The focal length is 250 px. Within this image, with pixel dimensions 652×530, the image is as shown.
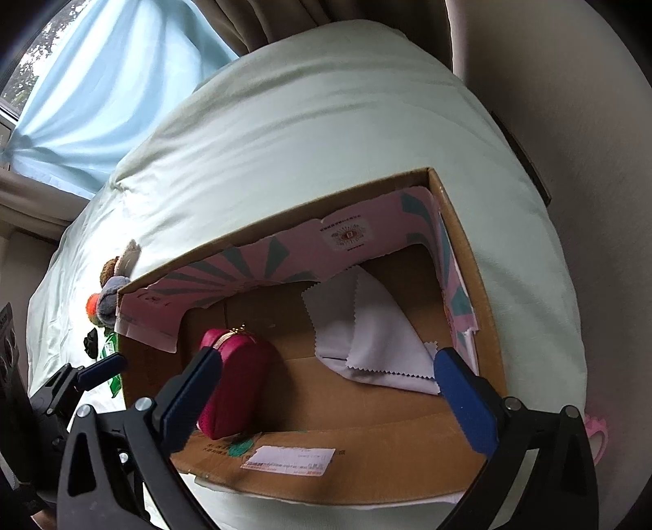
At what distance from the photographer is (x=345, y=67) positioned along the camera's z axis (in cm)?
28.1

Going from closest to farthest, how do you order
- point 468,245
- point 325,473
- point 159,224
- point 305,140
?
point 468,245
point 325,473
point 305,140
point 159,224

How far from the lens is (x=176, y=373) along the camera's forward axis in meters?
0.242

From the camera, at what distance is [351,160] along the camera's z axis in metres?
0.247

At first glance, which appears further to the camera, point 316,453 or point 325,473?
point 316,453

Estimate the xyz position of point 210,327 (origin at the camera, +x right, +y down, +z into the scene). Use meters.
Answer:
(-0.128, 0.054, 0.254)

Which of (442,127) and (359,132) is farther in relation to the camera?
(359,132)

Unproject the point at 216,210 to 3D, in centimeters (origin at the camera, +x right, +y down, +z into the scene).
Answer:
(-14.7, -9.4, 30.5)

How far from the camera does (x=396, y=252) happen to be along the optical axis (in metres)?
0.196

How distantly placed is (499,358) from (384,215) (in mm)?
102

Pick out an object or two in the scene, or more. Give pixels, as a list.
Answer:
- blue curtain (102,101)

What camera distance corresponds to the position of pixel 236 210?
290 mm

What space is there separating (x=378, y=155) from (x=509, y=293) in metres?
0.185

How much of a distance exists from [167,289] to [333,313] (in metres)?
0.156

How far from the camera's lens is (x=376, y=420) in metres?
0.179

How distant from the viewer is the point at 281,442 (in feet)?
0.566

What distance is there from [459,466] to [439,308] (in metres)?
0.117

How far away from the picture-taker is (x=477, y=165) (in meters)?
0.194
